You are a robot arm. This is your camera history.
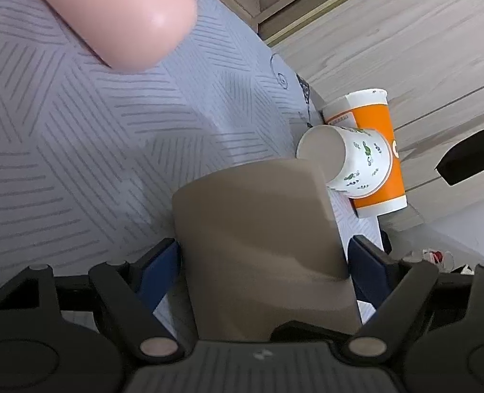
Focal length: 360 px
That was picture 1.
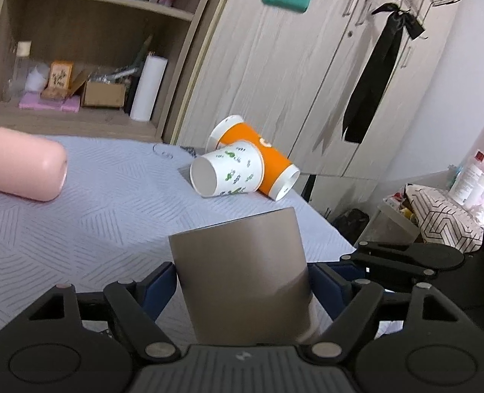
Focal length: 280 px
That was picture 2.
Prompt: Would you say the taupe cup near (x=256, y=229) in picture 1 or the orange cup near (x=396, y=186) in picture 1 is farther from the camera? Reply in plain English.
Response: Of the two, the taupe cup near (x=256, y=229) in picture 1 and the orange cup near (x=396, y=186) in picture 1, the farther is the orange cup.

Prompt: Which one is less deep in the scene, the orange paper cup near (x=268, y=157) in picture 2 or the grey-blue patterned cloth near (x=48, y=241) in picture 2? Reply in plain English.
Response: Comparing how far the orange paper cup near (x=268, y=157) in picture 2 and the grey-blue patterned cloth near (x=48, y=241) in picture 2 are from the camera, the nearer is the grey-blue patterned cloth.

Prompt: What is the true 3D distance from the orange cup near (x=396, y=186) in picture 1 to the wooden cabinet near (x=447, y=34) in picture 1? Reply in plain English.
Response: In the real scene, the orange cup near (x=396, y=186) in picture 1 and the wooden cabinet near (x=447, y=34) in picture 1 are separated by 16.0in, point to point.

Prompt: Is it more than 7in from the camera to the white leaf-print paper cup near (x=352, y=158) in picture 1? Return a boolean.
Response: True

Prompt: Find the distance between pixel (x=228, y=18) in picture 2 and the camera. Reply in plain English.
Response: The camera is separated from pixel (x=228, y=18) in picture 2 by 22.0in.

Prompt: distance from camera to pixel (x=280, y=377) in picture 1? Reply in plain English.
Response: The depth of pixel (x=280, y=377) in picture 1 is 2.2in.

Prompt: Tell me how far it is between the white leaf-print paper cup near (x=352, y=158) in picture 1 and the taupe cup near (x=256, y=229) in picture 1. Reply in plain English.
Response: As the crow flies, the white leaf-print paper cup near (x=352, y=158) in picture 1 to the taupe cup near (x=256, y=229) in picture 1 is 7.6in.

